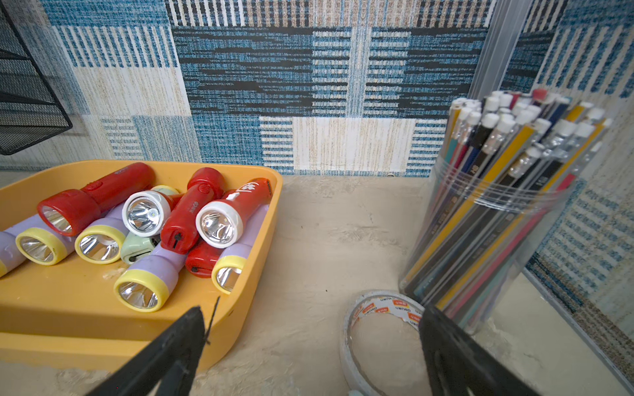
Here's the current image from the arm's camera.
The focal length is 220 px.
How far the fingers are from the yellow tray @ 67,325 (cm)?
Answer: 27.3 centimeters.
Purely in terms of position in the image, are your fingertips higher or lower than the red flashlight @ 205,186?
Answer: Lower.
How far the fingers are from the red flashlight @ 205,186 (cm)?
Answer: 25.0 centimeters.
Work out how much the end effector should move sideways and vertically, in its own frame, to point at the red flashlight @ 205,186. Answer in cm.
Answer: 14.3 centimeters left; 3.2 centimeters down.
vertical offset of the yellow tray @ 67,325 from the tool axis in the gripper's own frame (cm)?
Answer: 11.1 centimeters down.
